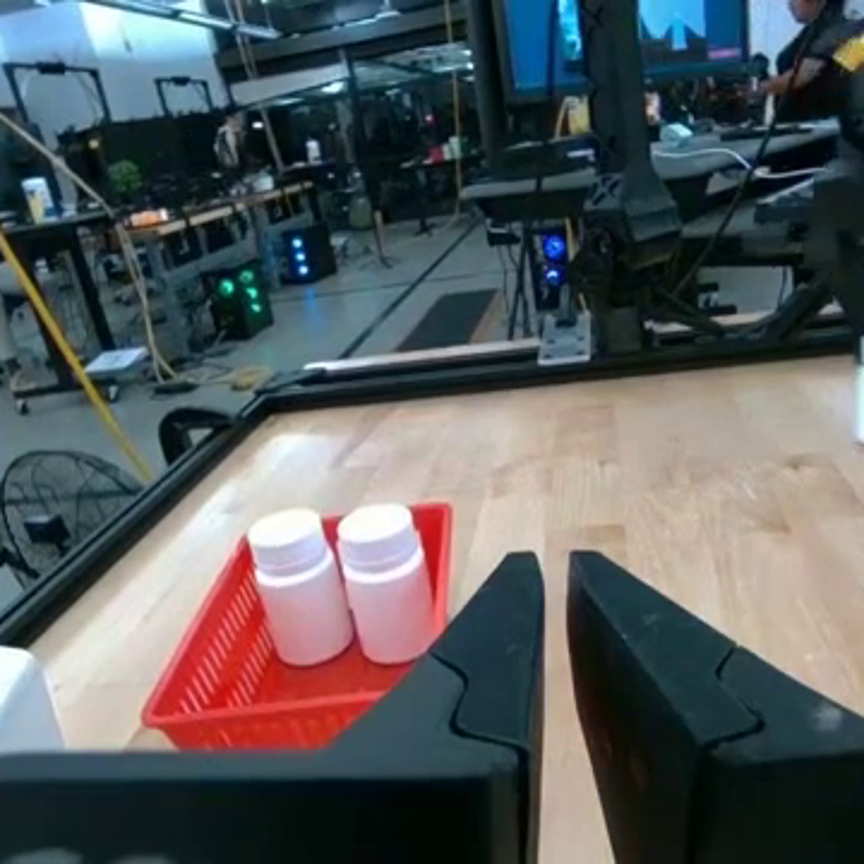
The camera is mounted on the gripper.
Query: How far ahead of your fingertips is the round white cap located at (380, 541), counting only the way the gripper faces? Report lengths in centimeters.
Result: Roughly 22.3 cm ahead of the tips.
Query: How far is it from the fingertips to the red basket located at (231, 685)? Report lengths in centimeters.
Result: Close to 28.4 cm.
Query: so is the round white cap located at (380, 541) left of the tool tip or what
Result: yes
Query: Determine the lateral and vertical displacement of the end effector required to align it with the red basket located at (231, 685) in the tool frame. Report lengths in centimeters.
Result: Go 12.1 cm left and 16.8 cm down.
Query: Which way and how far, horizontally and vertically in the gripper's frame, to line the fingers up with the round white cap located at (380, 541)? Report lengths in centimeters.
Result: Go 5.4 cm left and 11.0 cm down.
